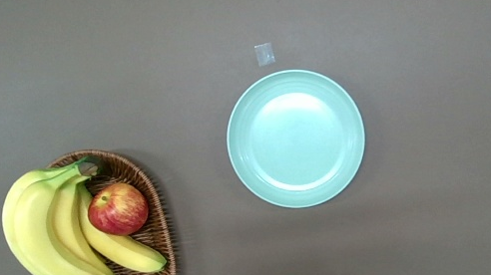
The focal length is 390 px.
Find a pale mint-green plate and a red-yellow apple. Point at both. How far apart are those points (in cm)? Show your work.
Pale mint-green plate: at (295, 126), depth ≈ 56.7 cm
Red-yellow apple: at (118, 210), depth ≈ 52.5 cm
Offset in the image plane ≈ 27.0 cm
Depth offset = 56.7 - 52.5 = 4.2 cm
Straight-line distance = √(offset in the image plane² + depth offset²) = √(27.0² + 4.2²) = 27.3 cm
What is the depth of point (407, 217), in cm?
58.4
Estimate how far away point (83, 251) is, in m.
0.54
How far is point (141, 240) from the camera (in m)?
0.59
